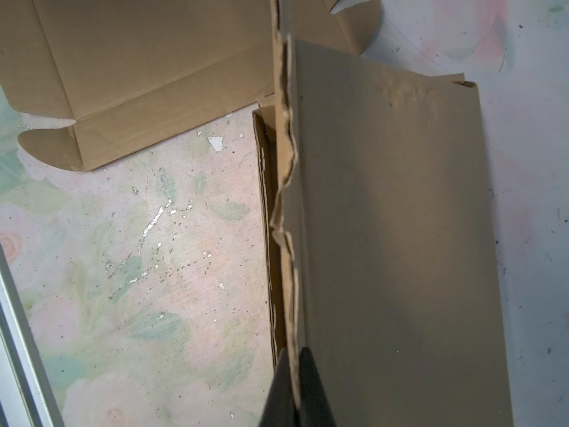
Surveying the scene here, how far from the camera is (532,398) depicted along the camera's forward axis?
215 millimetres

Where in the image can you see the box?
(130,73)

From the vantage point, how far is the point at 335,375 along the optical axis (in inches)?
4.65

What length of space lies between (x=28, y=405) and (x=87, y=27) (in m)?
0.343

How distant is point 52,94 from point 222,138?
0.168 metres

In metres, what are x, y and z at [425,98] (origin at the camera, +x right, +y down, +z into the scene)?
(0.093, -0.071, 0.159)

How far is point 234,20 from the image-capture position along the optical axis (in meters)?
0.244

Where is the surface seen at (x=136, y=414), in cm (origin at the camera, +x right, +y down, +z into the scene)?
(-14.0, 17.9, 22.6)

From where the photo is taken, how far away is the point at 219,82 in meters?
0.241

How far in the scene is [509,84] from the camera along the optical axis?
23.6 centimetres

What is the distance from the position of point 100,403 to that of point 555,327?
17.45 inches

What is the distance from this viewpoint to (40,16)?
250 mm

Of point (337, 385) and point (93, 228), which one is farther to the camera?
point (93, 228)

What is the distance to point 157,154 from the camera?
0.241 m

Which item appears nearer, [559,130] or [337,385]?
[337,385]

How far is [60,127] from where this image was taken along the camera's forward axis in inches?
9.61

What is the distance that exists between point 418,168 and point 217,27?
0.227 meters

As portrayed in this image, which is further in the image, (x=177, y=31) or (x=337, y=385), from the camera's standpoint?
(x=177, y=31)
